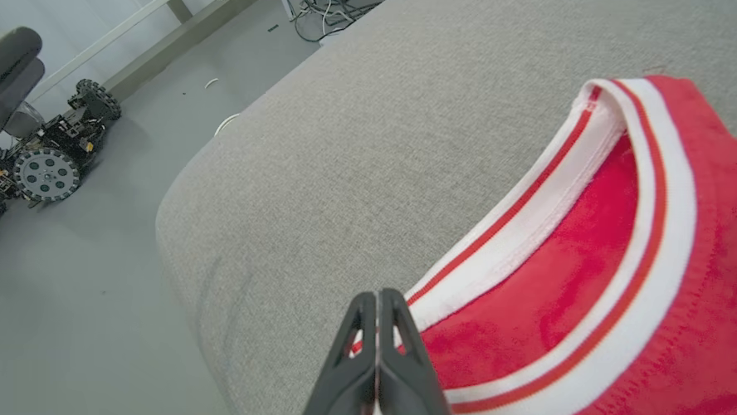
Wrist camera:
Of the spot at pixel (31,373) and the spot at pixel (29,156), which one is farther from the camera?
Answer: The spot at pixel (29,156).
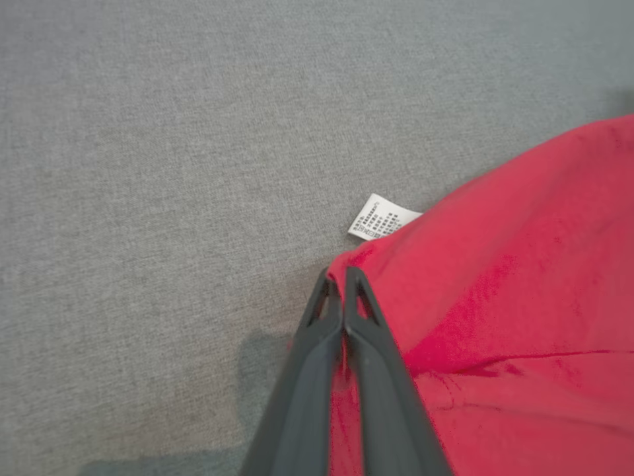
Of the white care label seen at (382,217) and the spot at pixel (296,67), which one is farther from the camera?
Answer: The spot at pixel (296,67).
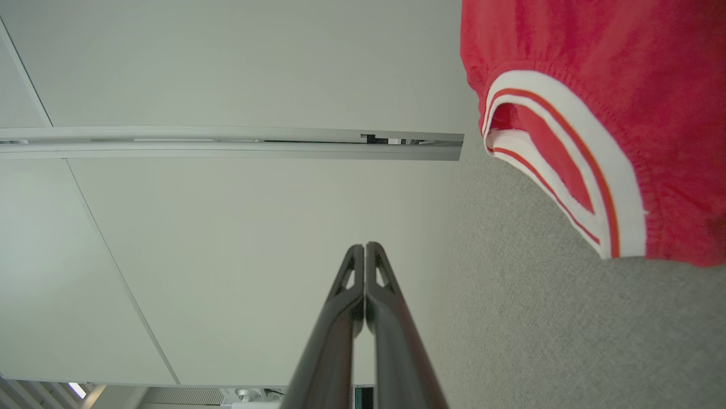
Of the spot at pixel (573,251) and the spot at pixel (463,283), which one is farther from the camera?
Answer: The spot at pixel (463,283).
